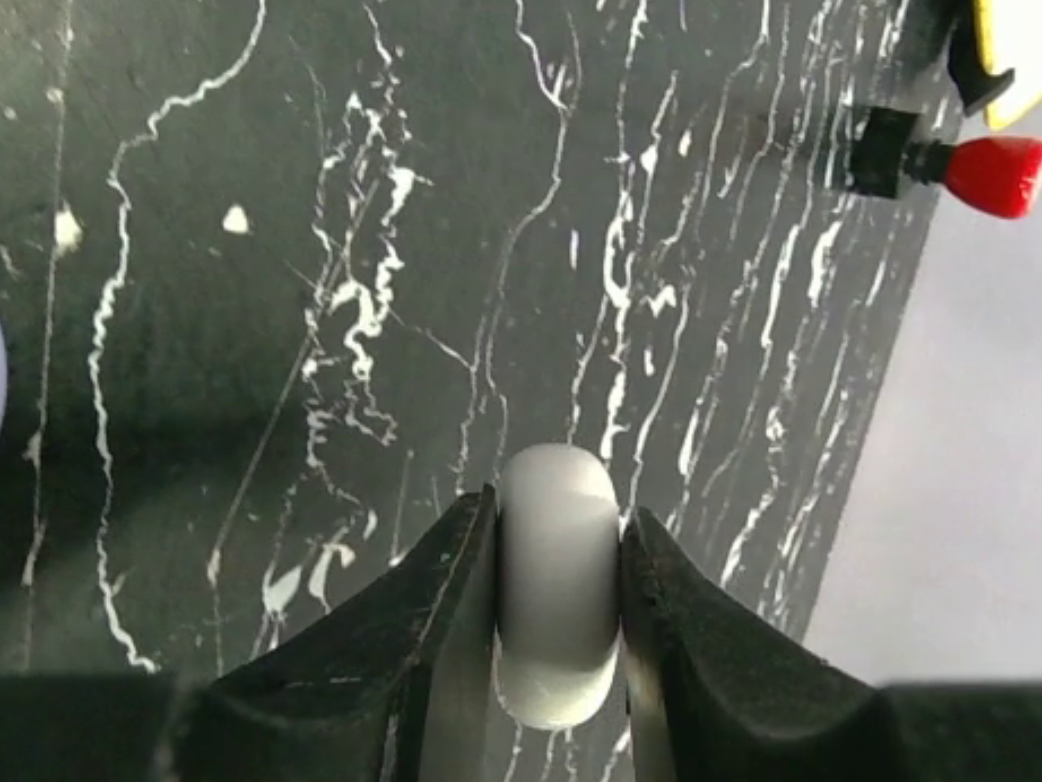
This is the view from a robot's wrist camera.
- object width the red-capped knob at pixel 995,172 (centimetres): 3.8
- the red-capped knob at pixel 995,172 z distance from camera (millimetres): 378
